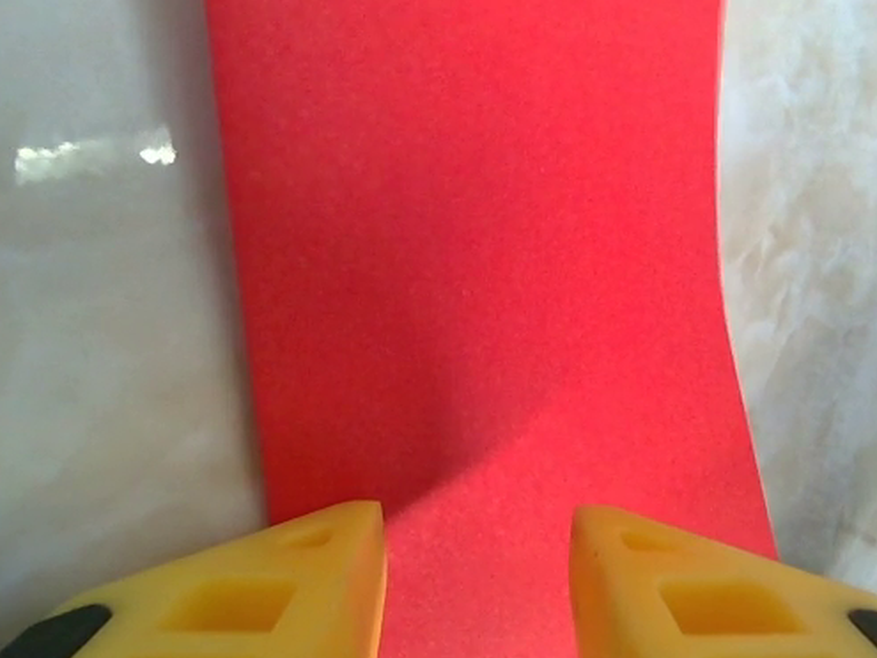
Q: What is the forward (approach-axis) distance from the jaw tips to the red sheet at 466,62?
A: roughly 25 millimeters
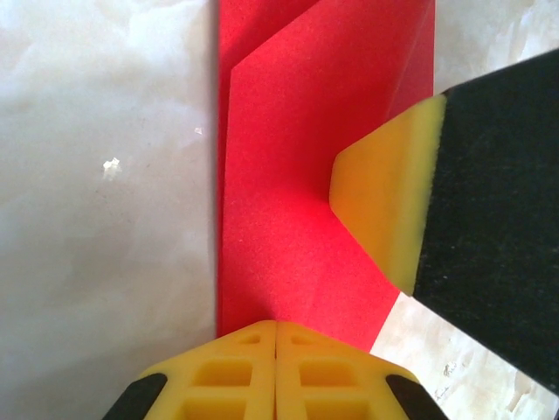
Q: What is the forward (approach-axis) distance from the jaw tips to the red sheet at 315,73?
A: roughly 33 millimeters
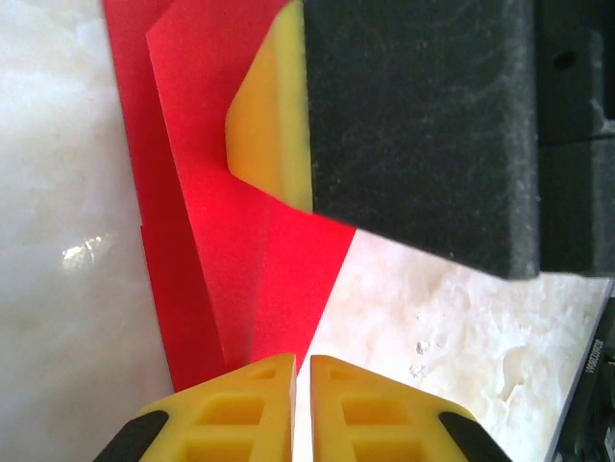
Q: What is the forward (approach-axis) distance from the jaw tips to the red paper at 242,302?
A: roughly 24 millimeters
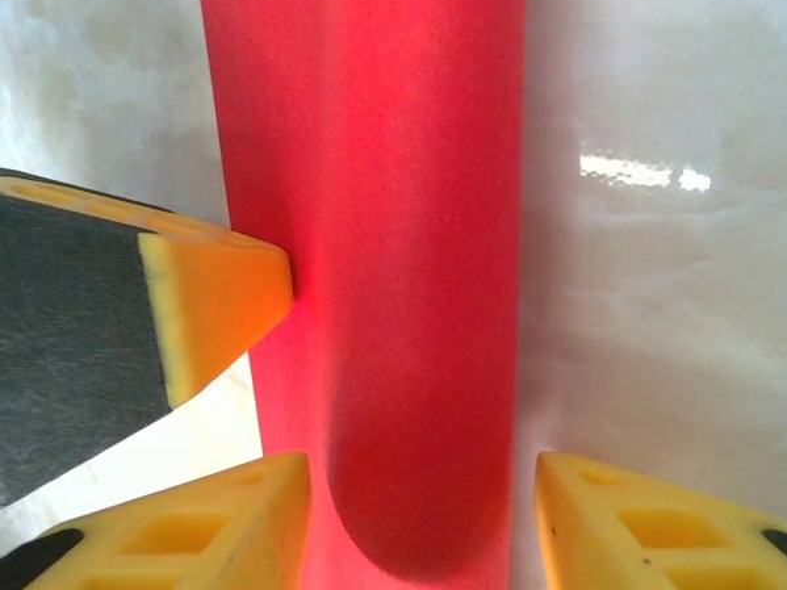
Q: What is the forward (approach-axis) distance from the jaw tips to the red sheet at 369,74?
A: roughly 21 millimeters
